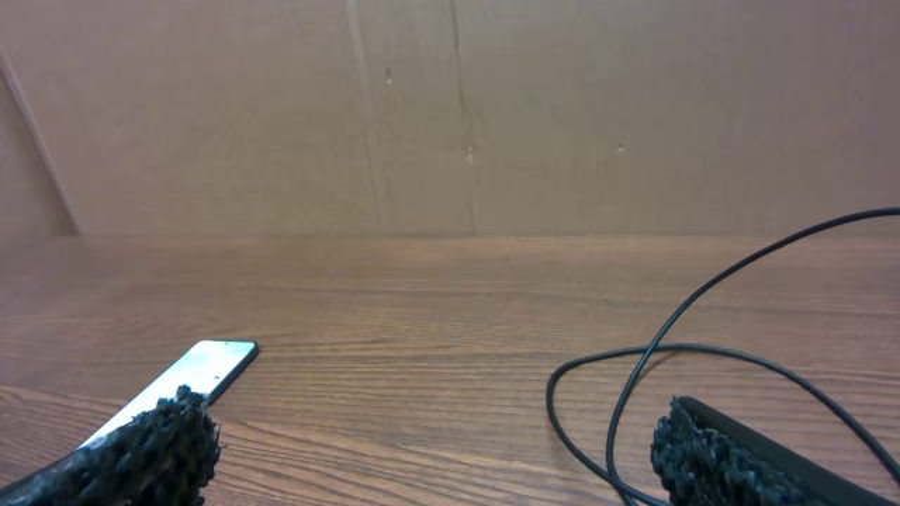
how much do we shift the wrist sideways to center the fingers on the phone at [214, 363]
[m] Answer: Left by 0.223 metres
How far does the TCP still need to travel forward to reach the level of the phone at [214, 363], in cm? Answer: Approx. 27.6 centimetres
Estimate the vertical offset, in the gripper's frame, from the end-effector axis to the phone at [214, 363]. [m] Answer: Down by 0.206 metres
